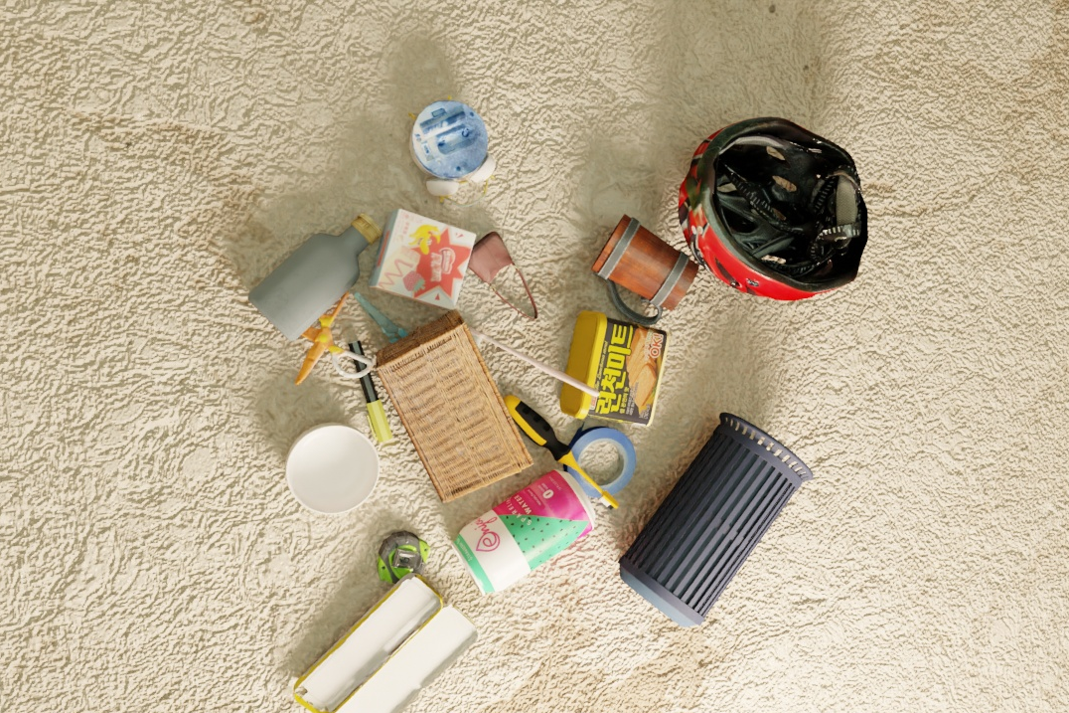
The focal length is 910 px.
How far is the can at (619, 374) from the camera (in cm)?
113.7
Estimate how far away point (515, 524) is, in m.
1.06
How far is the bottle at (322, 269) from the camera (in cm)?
102.9
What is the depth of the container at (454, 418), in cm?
104.8
